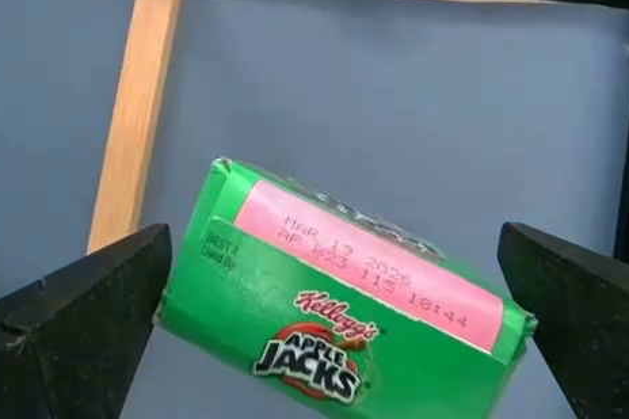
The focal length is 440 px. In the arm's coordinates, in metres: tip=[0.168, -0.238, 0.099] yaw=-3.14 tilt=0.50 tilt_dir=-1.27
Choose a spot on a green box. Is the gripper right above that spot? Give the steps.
Green box: at (312, 294)
Going straight down, the gripper lands at: (346, 247)
Offset right in the image ≈ -0.004 m
Offset up in the image ≈ -0.008 m
Image right, in the arm's axes = (cos(yaw), sin(yaw)) = (cos(-3.14), sin(-3.14)) = (-1.000, -0.002)
Image up, in the arm's axes = (-sin(yaw), cos(yaw)) = (0.002, -1.000)
Move = offset right · image right + offset up · image up = -0.004 · (-1.000, -0.002) + (-0.008) · (0.002, -1.000) = (0.004, 0.008) m
Target = tip + move = (0.168, -0.238) + (0.004, 0.008) = (0.172, -0.230) m
Distance to move = √(0.004² + 0.008²) = 0.009 m
Lined up (within 0.02 m)? 0.009 < 0.02, so yes
